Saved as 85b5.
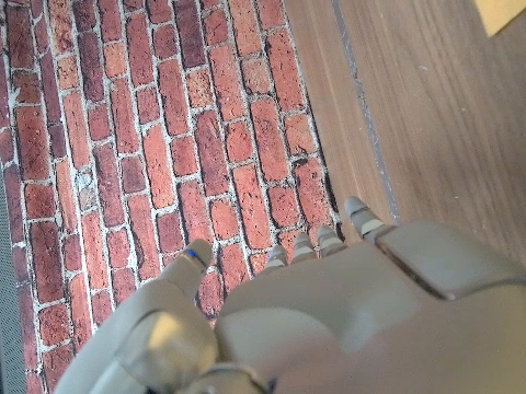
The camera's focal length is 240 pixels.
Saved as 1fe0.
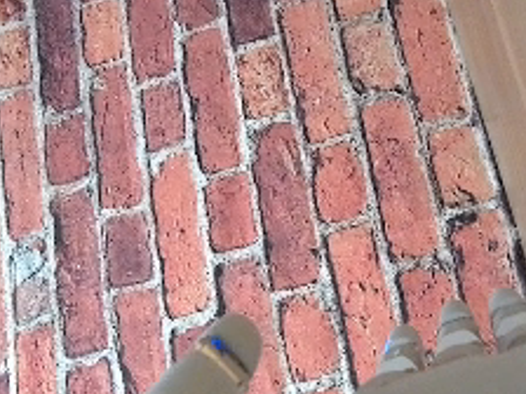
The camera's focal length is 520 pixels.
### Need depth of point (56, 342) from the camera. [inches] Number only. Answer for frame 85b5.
23.3

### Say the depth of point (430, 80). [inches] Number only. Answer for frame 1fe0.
23.8

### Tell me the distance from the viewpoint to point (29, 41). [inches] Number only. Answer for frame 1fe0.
32.9

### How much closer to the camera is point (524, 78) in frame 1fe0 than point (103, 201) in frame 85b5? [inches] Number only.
9.1

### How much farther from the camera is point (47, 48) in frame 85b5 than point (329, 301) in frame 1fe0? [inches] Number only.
4.0

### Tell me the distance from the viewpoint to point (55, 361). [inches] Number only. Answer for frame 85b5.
23.1

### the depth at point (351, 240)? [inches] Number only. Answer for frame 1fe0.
23.2

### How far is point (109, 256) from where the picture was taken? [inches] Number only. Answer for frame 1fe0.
27.5

